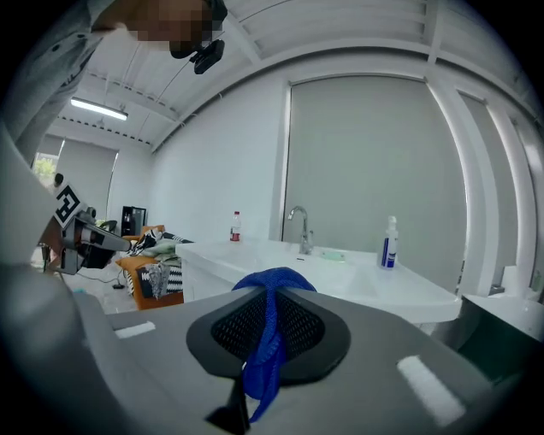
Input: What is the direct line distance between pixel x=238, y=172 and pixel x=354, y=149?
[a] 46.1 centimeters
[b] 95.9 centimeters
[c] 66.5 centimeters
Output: [b]
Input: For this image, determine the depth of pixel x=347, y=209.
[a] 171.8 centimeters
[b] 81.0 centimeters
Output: [b]
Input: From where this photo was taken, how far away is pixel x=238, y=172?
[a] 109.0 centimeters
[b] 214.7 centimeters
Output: [a]
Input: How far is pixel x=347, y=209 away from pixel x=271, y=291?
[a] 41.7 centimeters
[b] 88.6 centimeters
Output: [b]
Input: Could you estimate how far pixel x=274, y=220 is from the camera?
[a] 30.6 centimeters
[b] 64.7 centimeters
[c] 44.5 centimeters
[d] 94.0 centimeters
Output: [d]
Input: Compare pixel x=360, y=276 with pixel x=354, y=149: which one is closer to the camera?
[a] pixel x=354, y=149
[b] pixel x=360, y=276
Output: [b]
